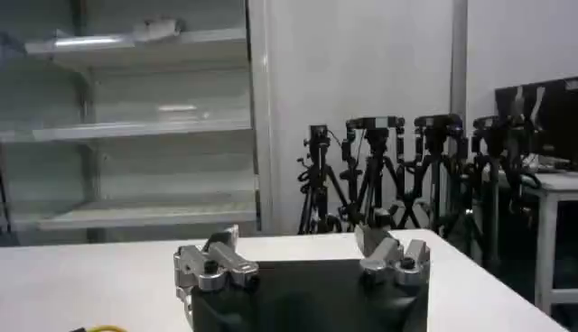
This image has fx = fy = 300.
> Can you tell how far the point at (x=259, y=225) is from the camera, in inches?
42.9 in.
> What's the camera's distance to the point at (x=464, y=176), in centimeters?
125.1 cm.
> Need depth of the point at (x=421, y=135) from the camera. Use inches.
57.9 in.
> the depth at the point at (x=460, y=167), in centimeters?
120.7 cm.
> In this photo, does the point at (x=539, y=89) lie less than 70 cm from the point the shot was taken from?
No.
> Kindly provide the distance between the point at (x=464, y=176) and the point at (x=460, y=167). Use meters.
0.073 m.
